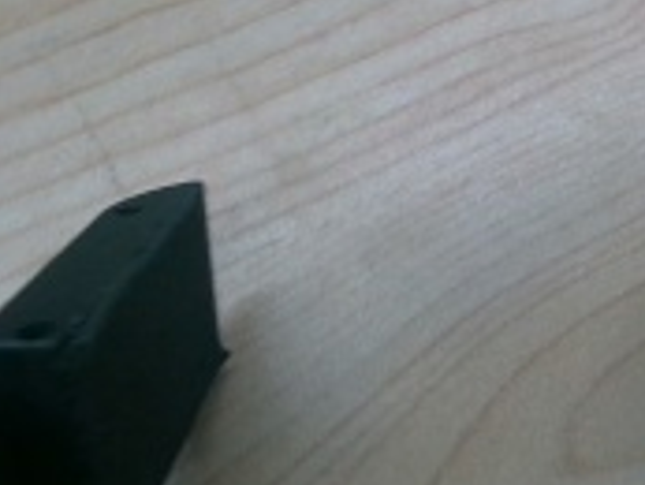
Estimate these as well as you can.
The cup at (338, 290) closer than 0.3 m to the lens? I don't see any cup in this image.
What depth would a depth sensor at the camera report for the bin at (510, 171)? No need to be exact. No bin in view, so I can't say.
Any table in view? Yes
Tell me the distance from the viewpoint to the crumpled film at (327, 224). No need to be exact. I don't see any crumpled film in this image.
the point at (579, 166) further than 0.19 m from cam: No
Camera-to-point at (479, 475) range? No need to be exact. Around 0.09 m
